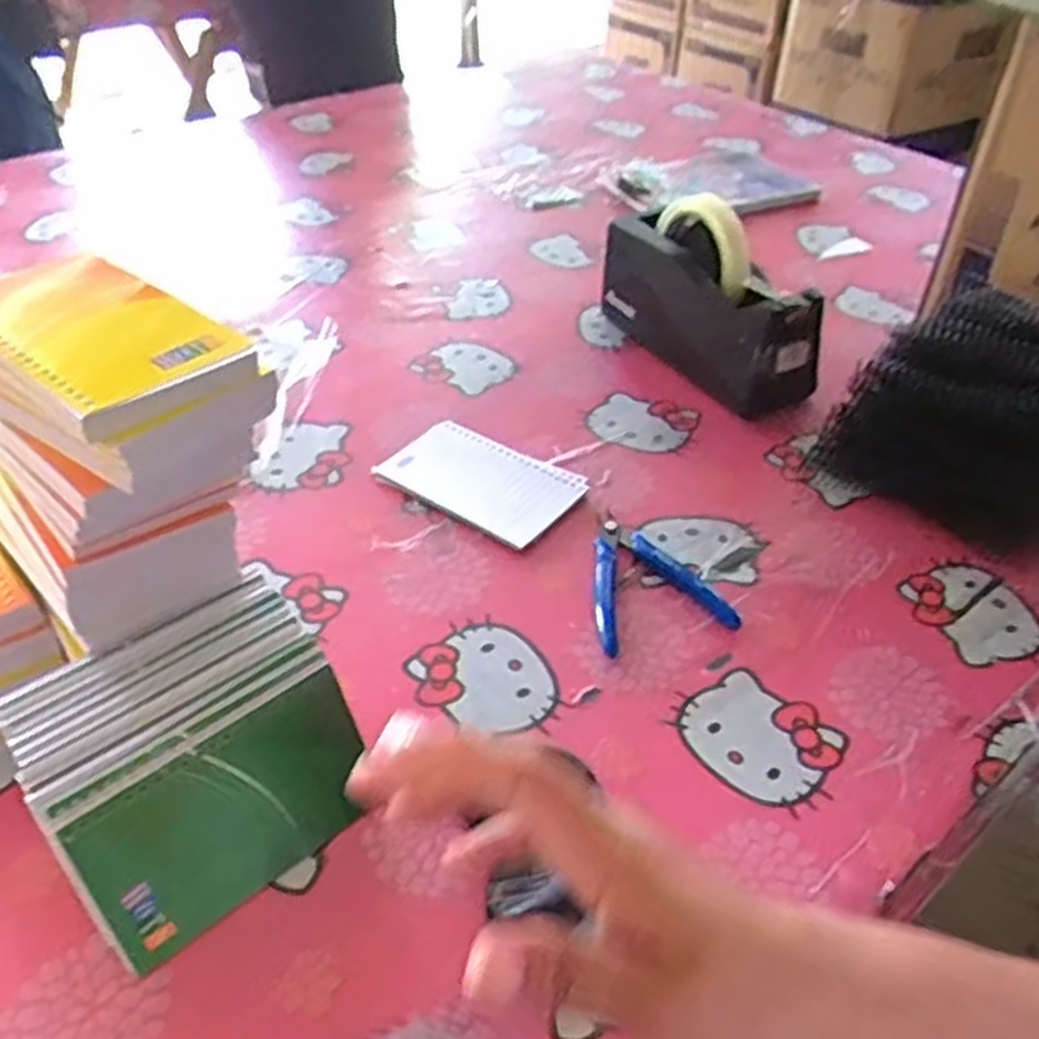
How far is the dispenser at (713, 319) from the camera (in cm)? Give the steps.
Edges: (617, 216), (806, 399)
Real span parallel to the image plane ≈ 21.6 cm
Apparent span = √((806 − 617)² + (399 − 216)²) = 263 px
Focal length ≈ 920 px
Depth = focal length × real span / apparent span = 920 × 21.6 / 263 = 75.6 cm
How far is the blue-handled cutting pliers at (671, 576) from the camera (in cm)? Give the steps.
Edges: (594, 617), (740, 618)
Real span parallel to the image plane ≈ 9.2 cm
Apparent span = √((740 − 594)² + (618 − 617)²) = 146 px
Depth = focal length × real span / apparent span = 920 × 9.2 / 146 = 58.0 cm
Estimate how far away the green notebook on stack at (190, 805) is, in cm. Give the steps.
Edges: (86, 909), (360, 737)
Real span parallel to the image plane ≈ 14.7 cm
Apparent span = √((360 − 86)² + (909 − 737)²) = 324 px
Depth = focal length × real span / apparent span = 920 × 14.7 / 324 = 41.7 cm
